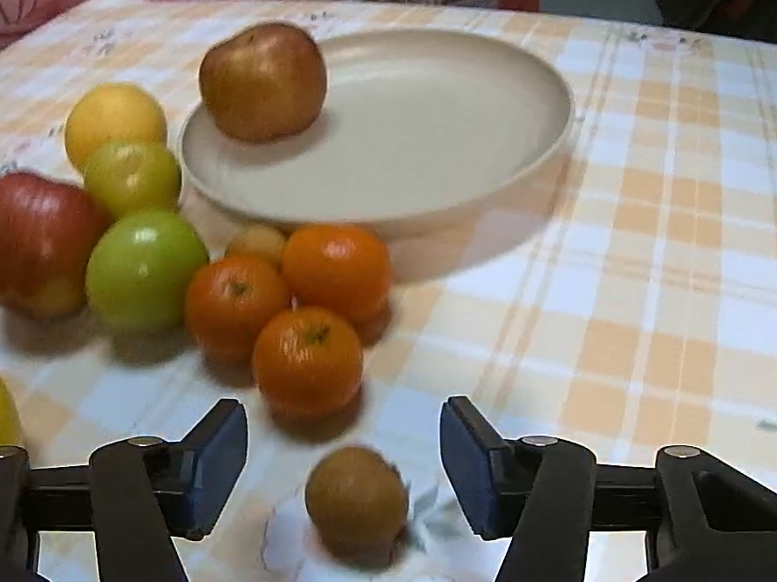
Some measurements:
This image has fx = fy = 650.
- depth reading for the small brown fruit at pixel <357, 497>: 16.2 cm.
- the small brown fruit at pixel <357, 497> grasp width: 2.8 cm.
- the plate at pixel <460, 172> camera distance: 29.9 cm.
